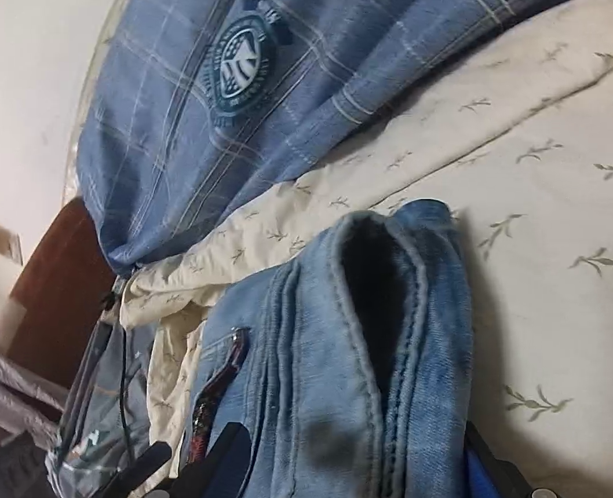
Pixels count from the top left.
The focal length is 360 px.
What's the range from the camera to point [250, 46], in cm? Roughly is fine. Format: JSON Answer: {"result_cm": 35}
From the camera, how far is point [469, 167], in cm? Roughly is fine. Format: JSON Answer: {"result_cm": 19}
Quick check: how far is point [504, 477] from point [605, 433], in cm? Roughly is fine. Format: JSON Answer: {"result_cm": 4}
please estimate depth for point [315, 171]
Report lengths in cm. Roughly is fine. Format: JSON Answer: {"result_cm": 38}
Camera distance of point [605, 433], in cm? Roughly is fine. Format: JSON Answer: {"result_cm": 6}
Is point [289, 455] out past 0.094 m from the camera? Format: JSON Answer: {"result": true}
